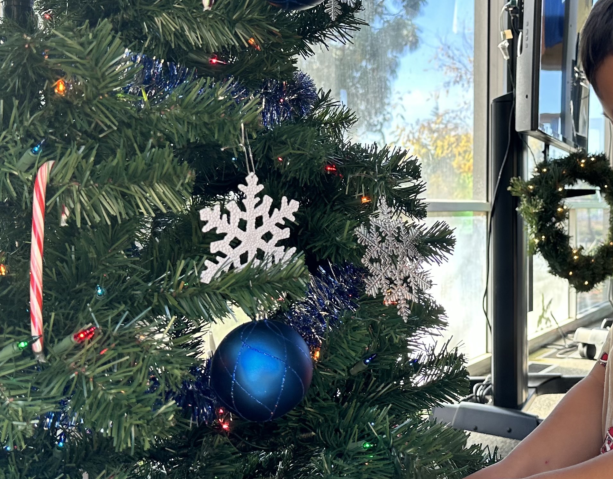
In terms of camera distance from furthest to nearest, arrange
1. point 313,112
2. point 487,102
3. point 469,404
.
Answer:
point 487,102 > point 469,404 > point 313,112

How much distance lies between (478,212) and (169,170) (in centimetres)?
312

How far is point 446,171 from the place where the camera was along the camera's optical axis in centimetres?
337

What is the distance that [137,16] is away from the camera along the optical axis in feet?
2.14

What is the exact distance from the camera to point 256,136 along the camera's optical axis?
800 millimetres

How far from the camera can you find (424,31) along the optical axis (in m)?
3.18

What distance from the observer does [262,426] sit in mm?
806

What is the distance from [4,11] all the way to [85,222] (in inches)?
8.8

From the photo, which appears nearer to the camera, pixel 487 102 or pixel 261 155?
pixel 261 155

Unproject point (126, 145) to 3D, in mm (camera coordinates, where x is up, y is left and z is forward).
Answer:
(67, 126, 578)

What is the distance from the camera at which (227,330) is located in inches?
80.2

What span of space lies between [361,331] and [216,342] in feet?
3.74

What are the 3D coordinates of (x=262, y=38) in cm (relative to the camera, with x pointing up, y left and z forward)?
(19, 4, 76)

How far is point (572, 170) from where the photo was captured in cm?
271

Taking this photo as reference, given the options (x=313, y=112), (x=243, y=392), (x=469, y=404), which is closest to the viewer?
(x=243, y=392)

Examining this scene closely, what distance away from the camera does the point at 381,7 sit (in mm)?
2895

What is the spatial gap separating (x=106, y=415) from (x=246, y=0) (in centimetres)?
38

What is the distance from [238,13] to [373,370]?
0.38 metres

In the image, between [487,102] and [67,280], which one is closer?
[67,280]

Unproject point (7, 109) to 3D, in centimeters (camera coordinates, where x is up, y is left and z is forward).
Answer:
(9, 21, 59)

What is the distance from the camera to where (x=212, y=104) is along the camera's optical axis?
59 centimetres

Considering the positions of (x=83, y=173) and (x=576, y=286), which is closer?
(x=83, y=173)

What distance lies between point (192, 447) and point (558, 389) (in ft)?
7.80
